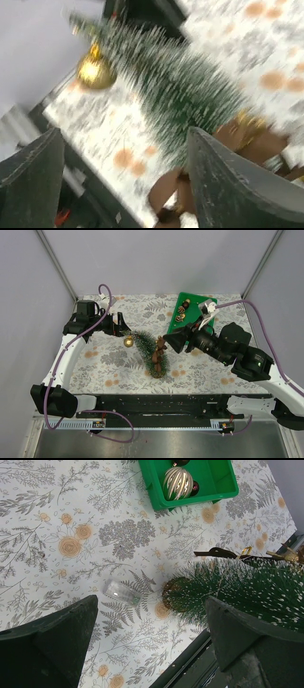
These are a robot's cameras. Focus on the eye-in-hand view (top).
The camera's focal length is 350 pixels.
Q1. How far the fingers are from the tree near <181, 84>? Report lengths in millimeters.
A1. From the end effector fingertips to the tree near <181, 84> it is 144 millimeters.

